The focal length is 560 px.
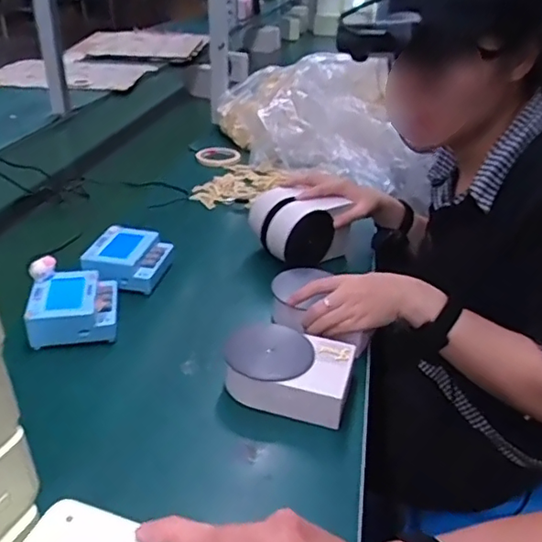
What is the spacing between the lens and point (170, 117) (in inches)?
61.24

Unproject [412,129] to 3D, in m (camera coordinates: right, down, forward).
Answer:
(0.190, -0.190, 0.757)

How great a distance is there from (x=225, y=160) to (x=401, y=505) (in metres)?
0.752

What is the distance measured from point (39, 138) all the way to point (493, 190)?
1250mm

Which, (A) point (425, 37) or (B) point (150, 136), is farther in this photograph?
(B) point (150, 136)

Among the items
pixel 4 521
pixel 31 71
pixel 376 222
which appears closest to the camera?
pixel 4 521

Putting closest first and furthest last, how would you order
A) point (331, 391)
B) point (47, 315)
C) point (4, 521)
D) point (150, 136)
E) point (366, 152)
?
1. point (4, 521)
2. point (331, 391)
3. point (47, 315)
4. point (366, 152)
5. point (150, 136)

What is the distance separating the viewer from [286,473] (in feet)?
1.929

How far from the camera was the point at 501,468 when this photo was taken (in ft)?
2.557

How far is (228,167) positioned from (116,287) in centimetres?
53.9

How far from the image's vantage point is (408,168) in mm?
1151

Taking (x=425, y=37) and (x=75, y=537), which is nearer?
(x=75, y=537)

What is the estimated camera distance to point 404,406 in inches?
32.79

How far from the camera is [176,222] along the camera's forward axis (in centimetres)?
106.6

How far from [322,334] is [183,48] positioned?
197.7 cm

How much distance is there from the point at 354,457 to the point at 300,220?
0.353 meters

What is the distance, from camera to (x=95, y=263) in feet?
2.524

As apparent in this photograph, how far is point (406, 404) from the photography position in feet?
2.725

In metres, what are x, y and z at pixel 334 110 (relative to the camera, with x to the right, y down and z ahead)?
(0.133, -0.337, 1.182)

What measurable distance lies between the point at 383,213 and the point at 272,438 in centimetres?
46.4

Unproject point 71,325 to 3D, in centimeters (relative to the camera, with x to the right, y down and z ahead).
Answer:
(-23.0, 6.3, 65.3)

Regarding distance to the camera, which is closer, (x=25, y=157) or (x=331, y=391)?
(x=331, y=391)

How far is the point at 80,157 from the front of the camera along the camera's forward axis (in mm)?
1539
